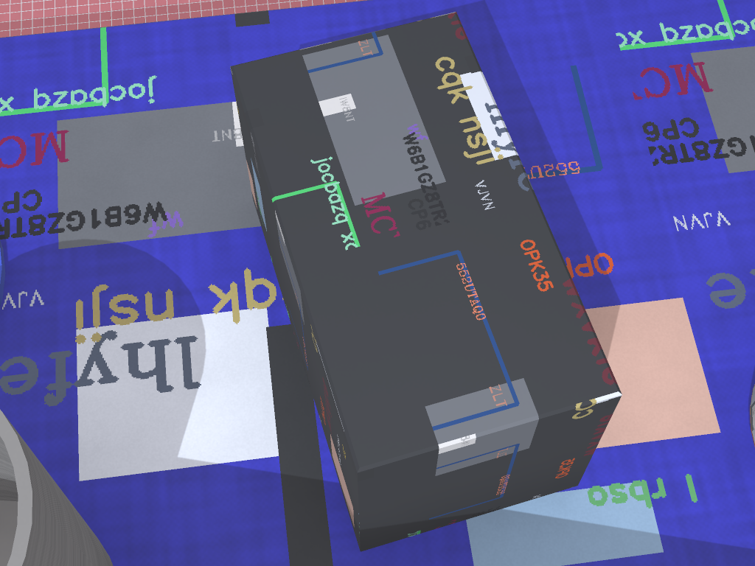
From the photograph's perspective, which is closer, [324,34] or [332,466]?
[332,466]

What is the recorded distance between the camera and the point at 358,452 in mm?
282

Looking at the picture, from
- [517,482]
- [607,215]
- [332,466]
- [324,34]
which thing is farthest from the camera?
[324,34]

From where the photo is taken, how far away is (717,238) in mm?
393

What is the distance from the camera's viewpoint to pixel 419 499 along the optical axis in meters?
0.32

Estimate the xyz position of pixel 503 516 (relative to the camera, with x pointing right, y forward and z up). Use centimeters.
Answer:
(3.7, 35.0, -6.8)

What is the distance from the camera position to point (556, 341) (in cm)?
29.6

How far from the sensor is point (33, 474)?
25.5 centimetres

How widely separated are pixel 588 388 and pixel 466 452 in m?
0.03

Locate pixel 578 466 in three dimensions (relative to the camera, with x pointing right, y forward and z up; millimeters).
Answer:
(56, 335, -52)

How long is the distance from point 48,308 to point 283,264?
0.09 m

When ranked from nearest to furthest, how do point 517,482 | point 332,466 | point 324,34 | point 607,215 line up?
point 517,482
point 332,466
point 607,215
point 324,34

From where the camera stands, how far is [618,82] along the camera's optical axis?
42.2 cm

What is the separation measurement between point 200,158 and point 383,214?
11.6 centimetres

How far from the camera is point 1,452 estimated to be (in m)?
0.30

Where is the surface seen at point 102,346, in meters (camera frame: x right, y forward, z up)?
(-0.086, 0.375, -0.020)

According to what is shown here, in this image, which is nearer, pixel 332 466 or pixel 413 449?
pixel 413 449

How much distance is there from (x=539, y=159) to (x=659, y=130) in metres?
0.04

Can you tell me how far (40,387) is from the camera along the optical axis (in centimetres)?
36.8

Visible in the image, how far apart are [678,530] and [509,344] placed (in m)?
0.10

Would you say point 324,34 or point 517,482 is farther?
point 324,34

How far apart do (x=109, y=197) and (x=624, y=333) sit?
175 mm

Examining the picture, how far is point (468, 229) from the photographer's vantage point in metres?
0.31
